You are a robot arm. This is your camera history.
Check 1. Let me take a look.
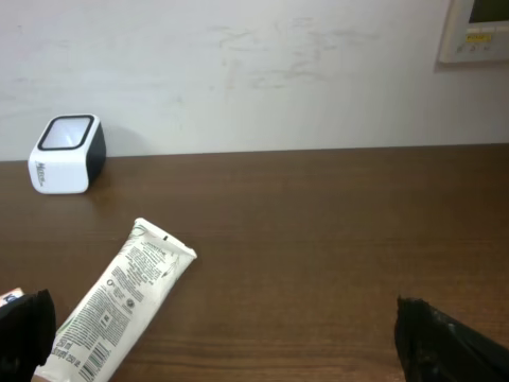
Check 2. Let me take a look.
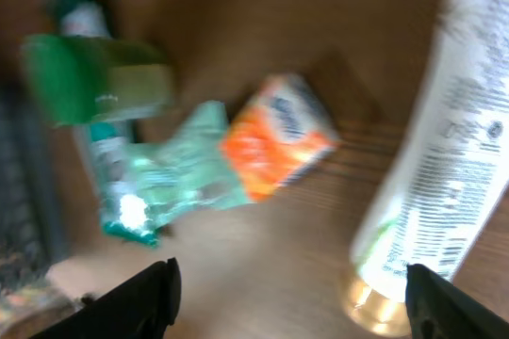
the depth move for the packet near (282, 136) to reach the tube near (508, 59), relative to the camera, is closer
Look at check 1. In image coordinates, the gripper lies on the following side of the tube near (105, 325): right.
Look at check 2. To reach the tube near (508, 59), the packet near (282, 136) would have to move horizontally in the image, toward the right.
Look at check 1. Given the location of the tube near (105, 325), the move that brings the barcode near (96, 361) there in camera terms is 0.000 meters right, 0.018 meters up and 0.020 meters forward.
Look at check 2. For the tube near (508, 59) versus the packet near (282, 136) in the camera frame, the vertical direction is up.
